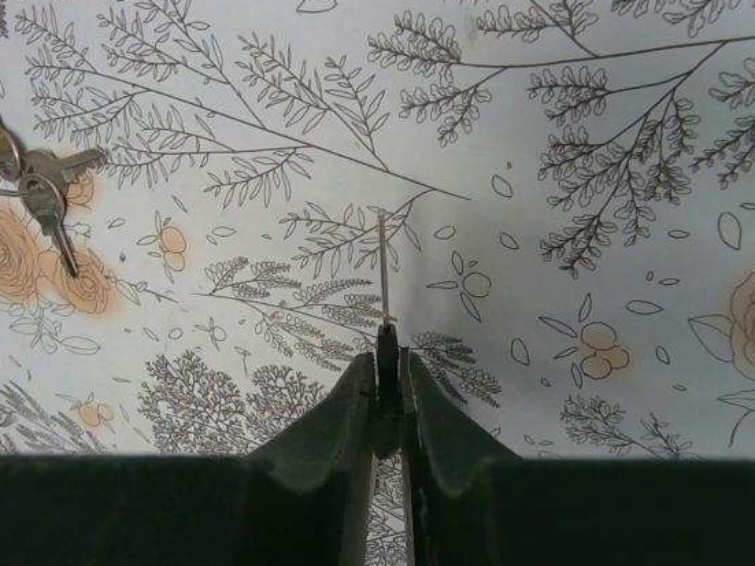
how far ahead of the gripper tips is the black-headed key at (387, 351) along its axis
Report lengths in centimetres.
0.8 cm
